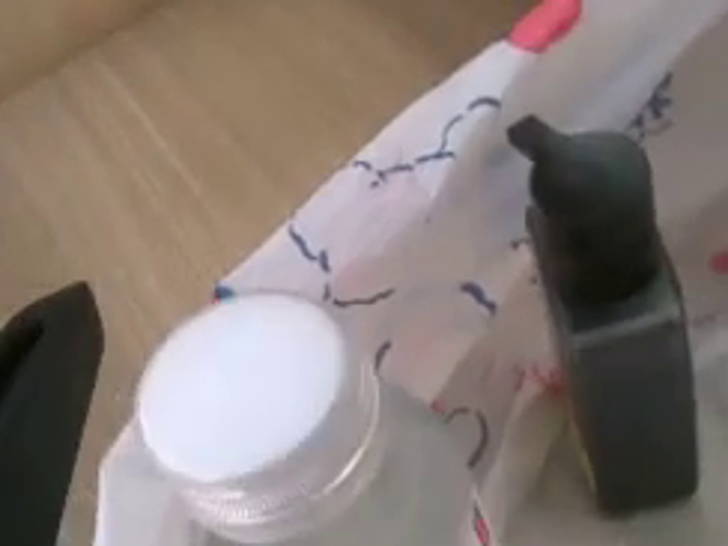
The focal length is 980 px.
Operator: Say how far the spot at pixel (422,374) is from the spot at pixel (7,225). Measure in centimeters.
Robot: 26
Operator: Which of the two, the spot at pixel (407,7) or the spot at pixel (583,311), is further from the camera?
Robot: spot at pixel (407,7)
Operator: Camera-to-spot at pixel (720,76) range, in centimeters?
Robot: 35
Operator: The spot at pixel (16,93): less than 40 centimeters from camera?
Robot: No
